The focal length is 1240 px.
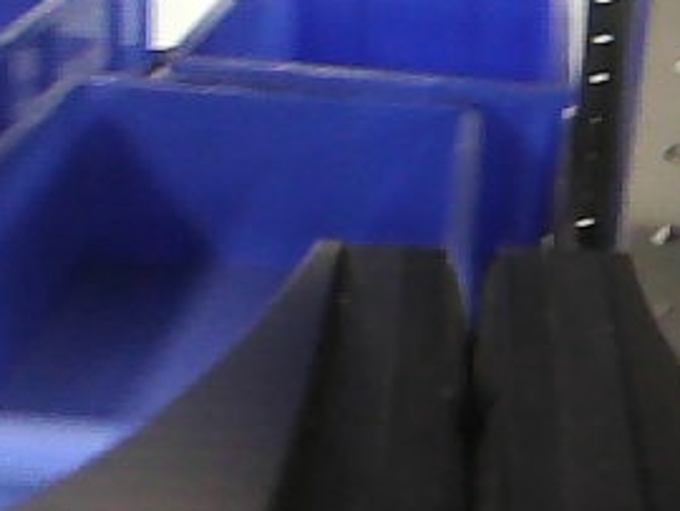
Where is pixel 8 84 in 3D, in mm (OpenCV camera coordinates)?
(-297, -155, 1139)

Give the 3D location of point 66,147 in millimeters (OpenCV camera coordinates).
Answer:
(-224, -90, 1044)

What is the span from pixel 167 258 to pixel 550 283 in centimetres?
100.8

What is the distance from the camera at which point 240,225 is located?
108.3 centimetres

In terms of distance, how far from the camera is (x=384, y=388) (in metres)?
0.101

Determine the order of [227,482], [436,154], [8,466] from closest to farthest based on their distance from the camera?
[227,482], [8,466], [436,154]

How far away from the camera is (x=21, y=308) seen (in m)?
0.981

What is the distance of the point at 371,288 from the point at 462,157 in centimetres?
86.0

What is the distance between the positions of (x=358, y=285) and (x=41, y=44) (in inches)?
45.78

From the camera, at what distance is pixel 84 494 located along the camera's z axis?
81mm

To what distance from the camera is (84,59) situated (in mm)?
1341

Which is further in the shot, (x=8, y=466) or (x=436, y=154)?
(x=436, y=154)

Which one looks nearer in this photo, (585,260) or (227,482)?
(227,482)

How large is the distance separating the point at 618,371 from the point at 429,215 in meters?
0.952

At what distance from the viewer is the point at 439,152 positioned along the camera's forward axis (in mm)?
1021

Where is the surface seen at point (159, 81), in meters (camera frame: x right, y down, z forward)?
(-0.150, -0.144, 1.040)

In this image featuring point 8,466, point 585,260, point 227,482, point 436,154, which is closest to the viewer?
point 227,482

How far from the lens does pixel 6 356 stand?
959mm

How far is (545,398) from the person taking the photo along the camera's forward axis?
0.097m

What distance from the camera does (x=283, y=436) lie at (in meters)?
0.088

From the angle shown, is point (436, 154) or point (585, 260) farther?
point (436, 154)

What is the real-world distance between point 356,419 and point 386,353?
1.0 cm
